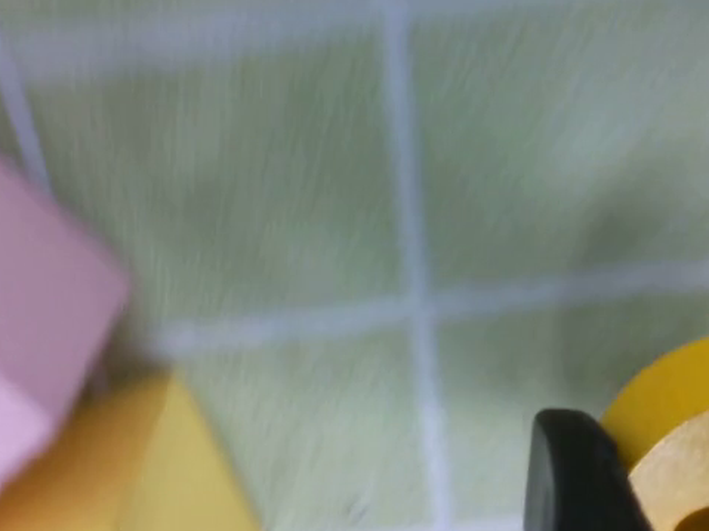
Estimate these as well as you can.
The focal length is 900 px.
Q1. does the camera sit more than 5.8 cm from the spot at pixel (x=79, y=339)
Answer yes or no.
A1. Yes.

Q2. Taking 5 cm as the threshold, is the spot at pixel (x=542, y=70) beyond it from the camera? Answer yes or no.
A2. Yes.

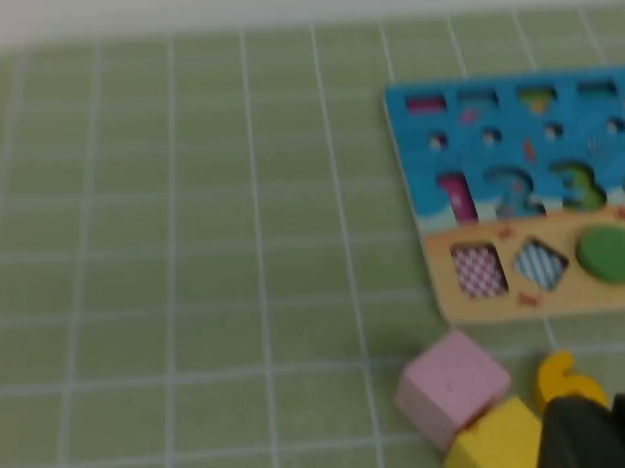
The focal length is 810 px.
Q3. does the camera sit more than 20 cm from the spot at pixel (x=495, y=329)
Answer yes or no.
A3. Yes.

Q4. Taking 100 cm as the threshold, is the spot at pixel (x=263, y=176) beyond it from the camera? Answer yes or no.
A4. No.

